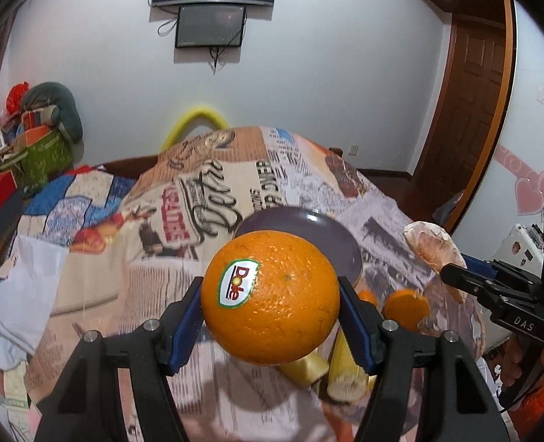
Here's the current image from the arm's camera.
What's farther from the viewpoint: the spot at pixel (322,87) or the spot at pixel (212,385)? spot at pixel (322,87)
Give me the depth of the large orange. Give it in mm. 79
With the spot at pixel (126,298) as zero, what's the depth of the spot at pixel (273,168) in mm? 336
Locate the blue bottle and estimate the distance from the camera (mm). Not found.
